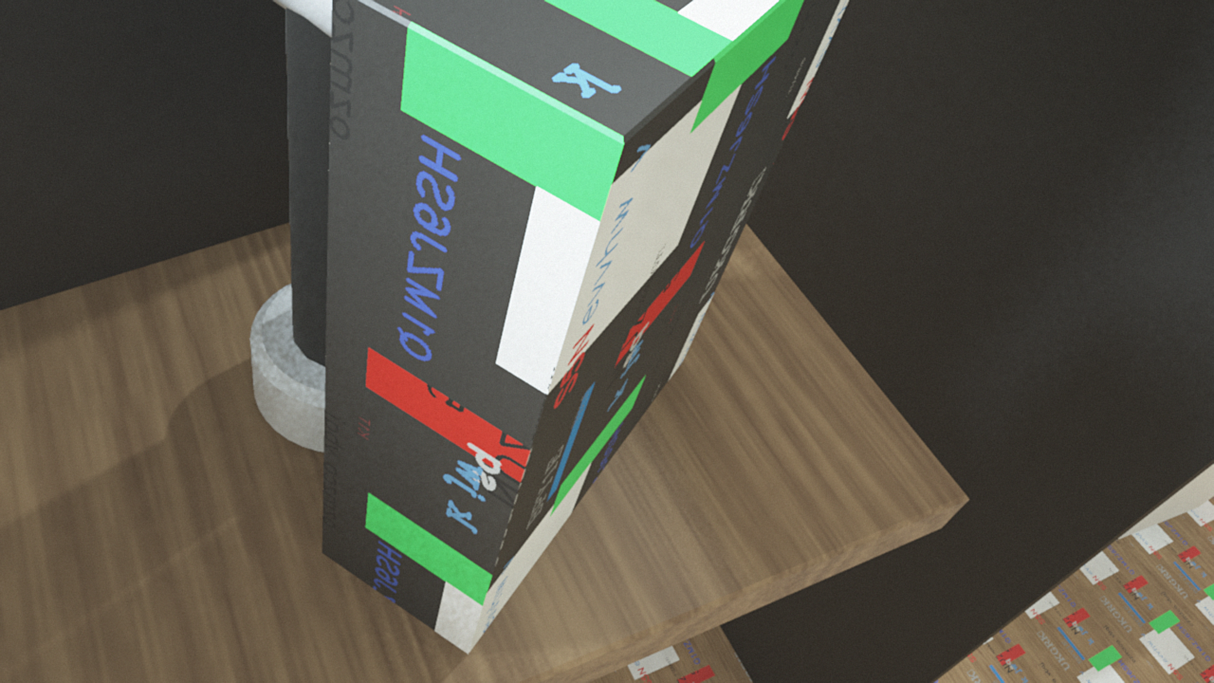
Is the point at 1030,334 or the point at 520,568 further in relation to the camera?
the point at 1030,334

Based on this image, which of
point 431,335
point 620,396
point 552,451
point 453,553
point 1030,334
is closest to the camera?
point 431,335

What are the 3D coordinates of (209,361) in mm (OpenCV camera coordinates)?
(-156, 8, 353)

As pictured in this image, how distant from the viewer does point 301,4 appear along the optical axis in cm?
21.9

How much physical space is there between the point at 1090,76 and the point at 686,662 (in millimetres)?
867

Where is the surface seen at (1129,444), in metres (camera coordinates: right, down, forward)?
(0.394, 0.078, 0.680)

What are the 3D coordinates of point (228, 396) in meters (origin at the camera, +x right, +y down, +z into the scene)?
(-0.145, 0.021, 0.344)

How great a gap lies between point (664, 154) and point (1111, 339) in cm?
61.8

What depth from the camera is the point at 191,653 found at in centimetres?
28.0

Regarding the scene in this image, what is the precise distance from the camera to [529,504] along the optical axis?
0.253 m

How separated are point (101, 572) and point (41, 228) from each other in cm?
13.2

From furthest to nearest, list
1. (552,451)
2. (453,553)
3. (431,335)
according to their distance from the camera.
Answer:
(453,553)
(552,451)
(431,335)

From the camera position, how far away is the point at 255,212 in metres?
0.395

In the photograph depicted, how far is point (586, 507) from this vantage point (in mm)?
349

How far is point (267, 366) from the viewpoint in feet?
1.041

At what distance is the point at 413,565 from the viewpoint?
282mm

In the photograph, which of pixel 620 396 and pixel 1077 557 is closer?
pixel 620 396

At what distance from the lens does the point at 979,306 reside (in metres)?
0.771

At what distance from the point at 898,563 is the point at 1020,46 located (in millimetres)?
508

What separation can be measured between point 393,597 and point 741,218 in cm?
18.1

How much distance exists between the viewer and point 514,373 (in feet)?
0.658

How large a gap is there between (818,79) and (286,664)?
0.760 meters

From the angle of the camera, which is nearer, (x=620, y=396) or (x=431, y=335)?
(x=431, y=335)
